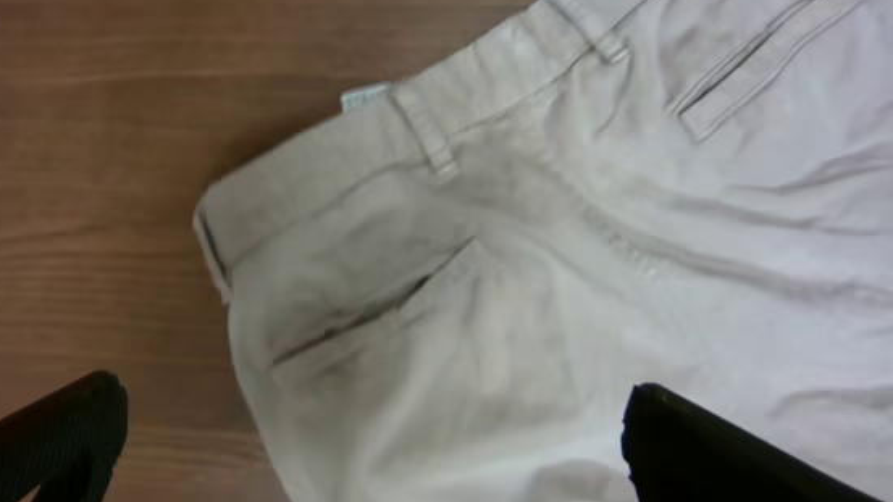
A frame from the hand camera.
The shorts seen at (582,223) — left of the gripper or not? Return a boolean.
false
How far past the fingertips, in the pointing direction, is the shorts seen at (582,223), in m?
0.20 m
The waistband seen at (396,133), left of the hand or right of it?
right
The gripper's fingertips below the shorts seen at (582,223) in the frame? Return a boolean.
true
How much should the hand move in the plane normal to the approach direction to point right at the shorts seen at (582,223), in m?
right: 0.12 m, down: 0.06 m
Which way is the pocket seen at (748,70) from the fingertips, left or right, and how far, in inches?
right: 8 in
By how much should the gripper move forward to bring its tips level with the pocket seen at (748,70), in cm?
22 cm
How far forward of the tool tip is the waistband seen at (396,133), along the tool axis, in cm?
22 cm
